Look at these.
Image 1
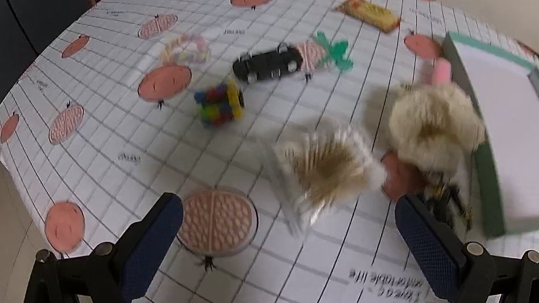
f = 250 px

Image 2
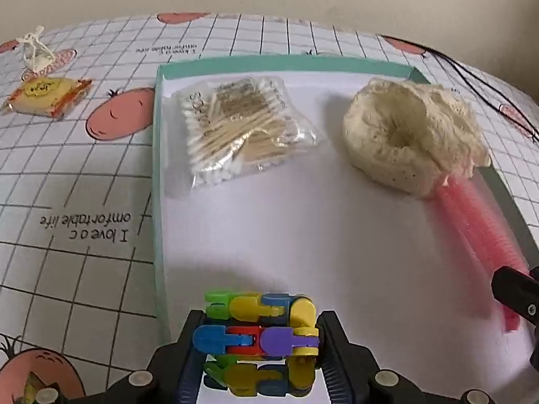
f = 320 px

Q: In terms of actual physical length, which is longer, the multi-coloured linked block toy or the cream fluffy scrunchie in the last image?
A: cream fluffy scrunchie
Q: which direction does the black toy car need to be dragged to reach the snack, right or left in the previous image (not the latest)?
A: right
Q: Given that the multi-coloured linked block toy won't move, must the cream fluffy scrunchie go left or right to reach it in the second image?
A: left
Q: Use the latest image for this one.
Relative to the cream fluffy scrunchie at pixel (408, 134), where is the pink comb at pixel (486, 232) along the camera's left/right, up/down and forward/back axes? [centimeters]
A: 3.1 to the right, 6.8 down, 4.1 back
